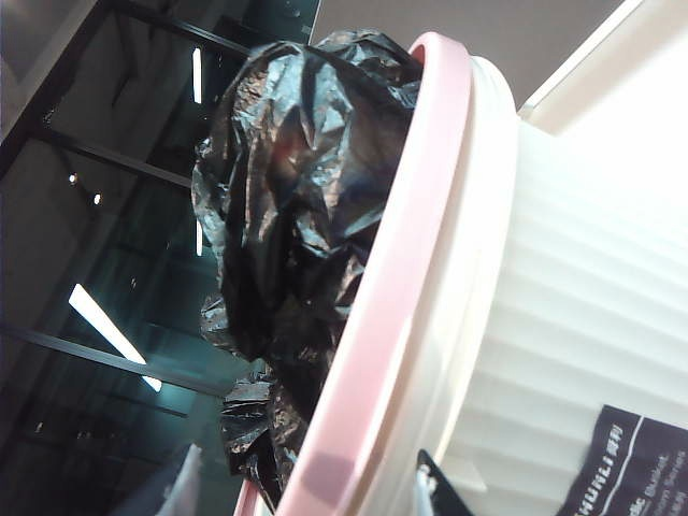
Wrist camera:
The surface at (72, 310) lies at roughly 2.99 metres from the camera.
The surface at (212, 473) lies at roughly 2.76 metres from the camera.
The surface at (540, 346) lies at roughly 0.13 metres from the camera.
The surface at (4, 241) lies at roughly 2.67 metres from the camera.
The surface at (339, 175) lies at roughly 0.13 metres from the camera.
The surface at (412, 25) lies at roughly 0.64 metres from the camera.
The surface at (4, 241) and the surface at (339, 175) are 3.15 metres apart.
